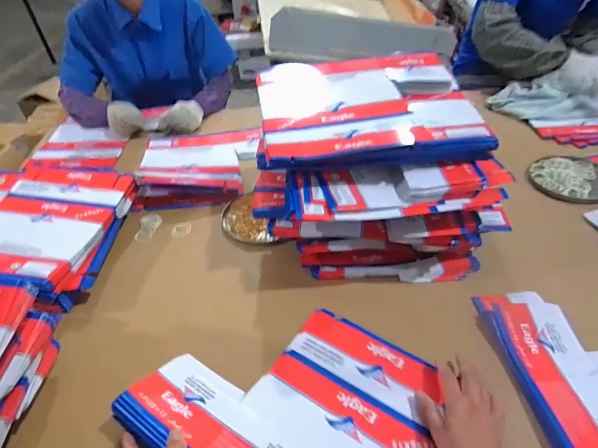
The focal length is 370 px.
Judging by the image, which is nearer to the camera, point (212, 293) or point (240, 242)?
point (212, 293)

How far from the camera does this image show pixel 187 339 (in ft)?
1.85

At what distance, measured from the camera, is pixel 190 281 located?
658 mm

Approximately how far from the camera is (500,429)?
0.42 m

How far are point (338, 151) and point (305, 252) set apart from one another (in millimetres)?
195

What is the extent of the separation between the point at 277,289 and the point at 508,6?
103.5 cm

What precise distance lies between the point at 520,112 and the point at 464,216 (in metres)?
0.65

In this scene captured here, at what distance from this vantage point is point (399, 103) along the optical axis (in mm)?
637

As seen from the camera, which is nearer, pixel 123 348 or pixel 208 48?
pixel 123 348

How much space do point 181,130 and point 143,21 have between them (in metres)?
0.33

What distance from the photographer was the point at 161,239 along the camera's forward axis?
0.74 metres

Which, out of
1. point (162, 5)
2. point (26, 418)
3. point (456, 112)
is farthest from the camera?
point (162, 5)

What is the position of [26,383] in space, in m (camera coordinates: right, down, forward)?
(-0.345, 0.202, 0.443)

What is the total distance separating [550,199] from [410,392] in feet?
1.86

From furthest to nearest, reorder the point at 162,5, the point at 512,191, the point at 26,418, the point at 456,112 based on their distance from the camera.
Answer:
the point at 162,5 > the point at 512,191 > the point at 456,112 > the point at 26,418

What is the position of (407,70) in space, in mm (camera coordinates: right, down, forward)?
(193, -273, 691)

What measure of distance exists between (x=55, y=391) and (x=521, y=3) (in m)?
1.51

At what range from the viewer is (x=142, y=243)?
2.401 ft

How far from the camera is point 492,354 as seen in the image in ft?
1.71

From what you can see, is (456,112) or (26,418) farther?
(456,112)

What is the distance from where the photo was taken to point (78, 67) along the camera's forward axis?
108.1cm

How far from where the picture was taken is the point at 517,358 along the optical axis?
509 millimetres

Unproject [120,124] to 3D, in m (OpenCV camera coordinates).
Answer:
(-0.493, -0.270, 1.018)
